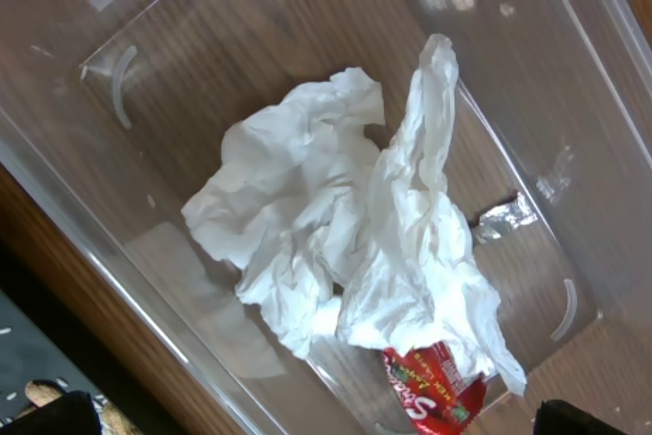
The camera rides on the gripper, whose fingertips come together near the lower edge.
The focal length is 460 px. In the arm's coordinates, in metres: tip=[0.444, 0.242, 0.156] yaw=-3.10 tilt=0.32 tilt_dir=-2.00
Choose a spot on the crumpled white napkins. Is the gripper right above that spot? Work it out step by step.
Crumpled white napkins: at (330, 242)
Going straight down, the gripper lands at: (277, 279)
Error right in the image ≈ 0.023 m
Error up in the image ≈ 0.020 m
Image right, in the arm's axes = (cos(yaw), sin(yaw)) = (cos(-3.10), sin(-3.10)) = (-0.999, -0.042)
Image up, in the arm's axes = (-sin(yaw), cos(yaw)) = (0.042, -0.999)
Move = error right × image right + error up × image up = 0.023 × (-0.999, -0.042) + 0.020 × (0.042, -0.999) = (-0.022, -0.021) m
New position = tip + move = (0.444, 0.242) + (-0.022, -0.021) = (0.422, 0.221) m
Distance to move = √((-0.022)² + (-0.021)²) = 0.030 m
Lined up (within 0.02 m)? 0.030 ≥ 0.02, so no
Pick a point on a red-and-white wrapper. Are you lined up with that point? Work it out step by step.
Red-and-white wrapper: at (438, 396)
Going straight down, the gripper lands at: (277, 279)
Error right in the image ≈ 0.076 m
Error up in the image ≈ -0.055 m
Image right, in the arm's axes = (cos(yaw), sin(yaw)) = (cos(-3.10), sin(-3.10)) = (-0.999, -0.042)
Image up, in the arm's axes = (-sin(yaw), cos(yaw)) = (0.042, -0.999)
Move = error right × image right + error up × image up = 0.076 × (-0.999, -0.042) + (-0.055) × (0.042, -0.999) = (-0.078, 0.052) m
New position = tip + move = (0.444, 0.242) + (-0.078, 0.052) = (0.366, 0.294) m
Distance to move = √((-0.078)² + 0.052²) = 0.094 m
Lined up (within 0.02 m)? 0.094 ≥ 0.02, so no
